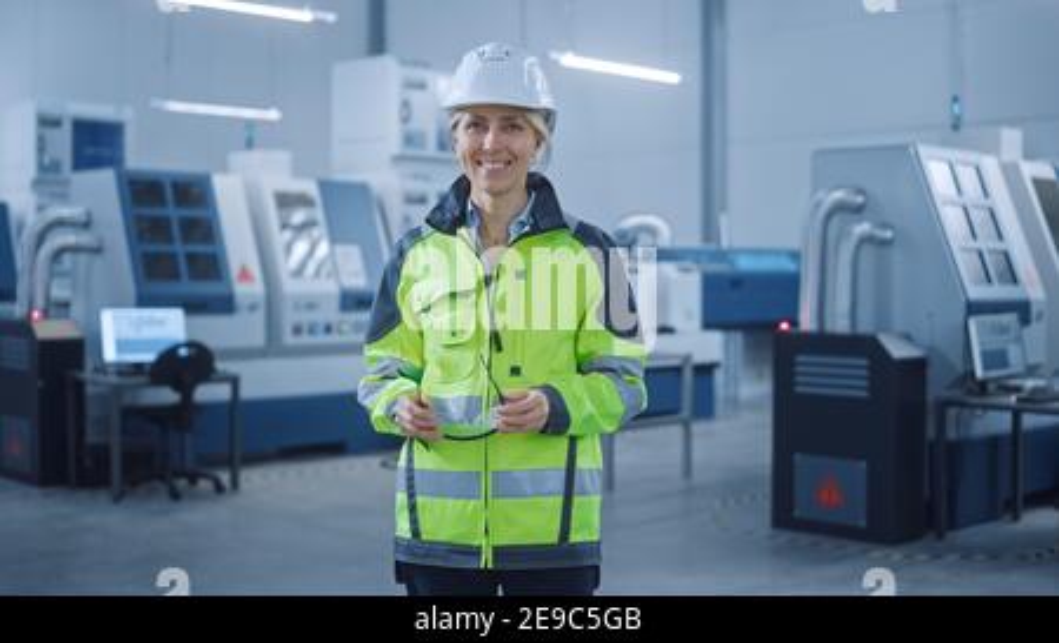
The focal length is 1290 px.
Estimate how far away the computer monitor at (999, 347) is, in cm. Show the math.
Edge pixels: (996, 313), (996, 379)
Real span: about 29.6 cm
Span in the image = 379 - 313 = 66 px
Distance = focal length * real span / span in the image = 1290 * 29.6 / 66 = 578.5 cm
